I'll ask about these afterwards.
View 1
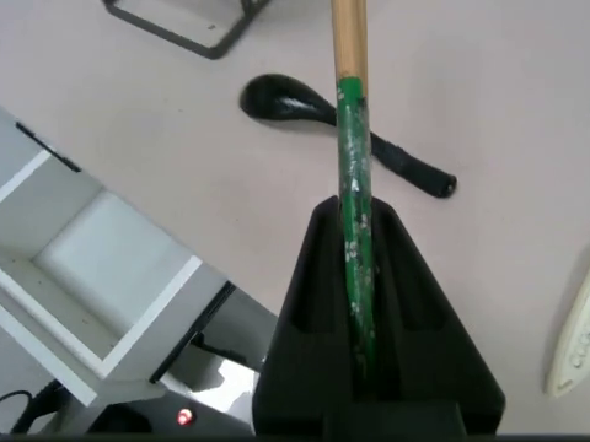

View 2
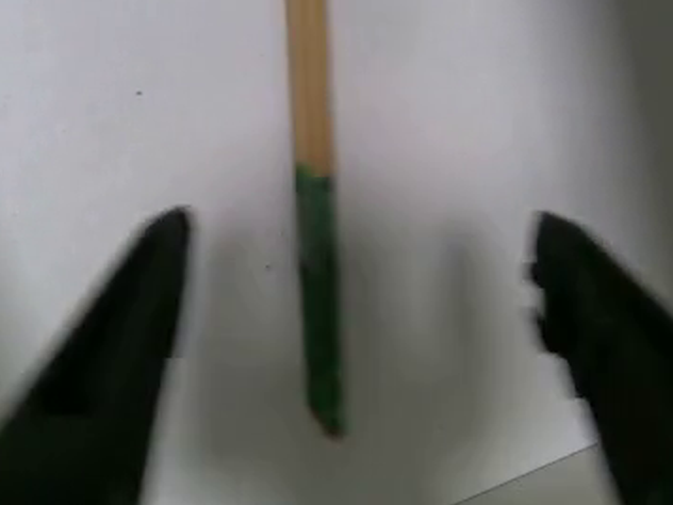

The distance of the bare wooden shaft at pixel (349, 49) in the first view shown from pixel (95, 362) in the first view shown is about fifty-five centimetres.
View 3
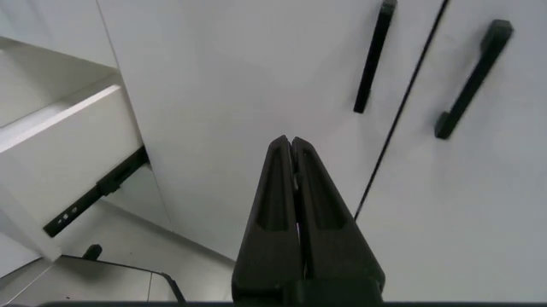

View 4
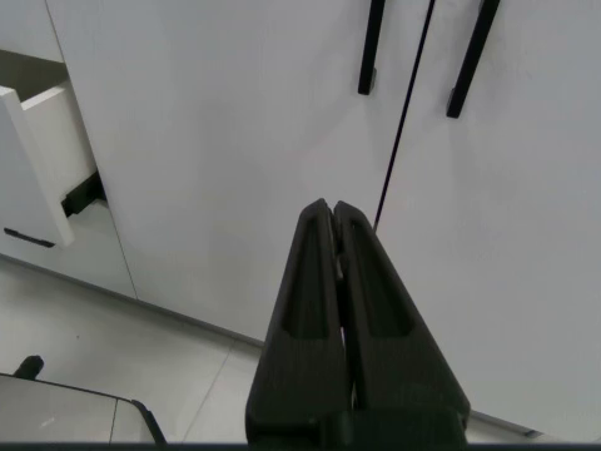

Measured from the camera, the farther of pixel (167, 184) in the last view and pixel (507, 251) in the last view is pixel (167, 184) in the last view.
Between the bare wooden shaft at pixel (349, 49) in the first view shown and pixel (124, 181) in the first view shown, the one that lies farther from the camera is pixel (124, 181) in the first view shown.
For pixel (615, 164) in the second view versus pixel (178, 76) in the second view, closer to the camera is pixel (178, 76) in the second view.
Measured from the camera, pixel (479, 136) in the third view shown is twenty-seven centimetres away.
